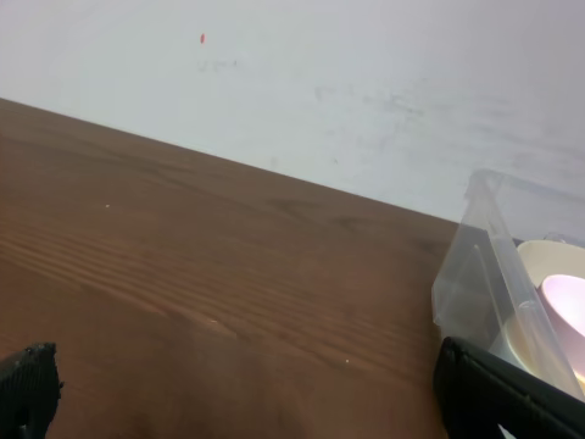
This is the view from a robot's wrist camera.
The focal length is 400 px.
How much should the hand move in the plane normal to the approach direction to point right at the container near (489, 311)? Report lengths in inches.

You'd move 6.9 inches right and 4.2 inches down.

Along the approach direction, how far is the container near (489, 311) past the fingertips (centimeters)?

14.9 centimeters forward.

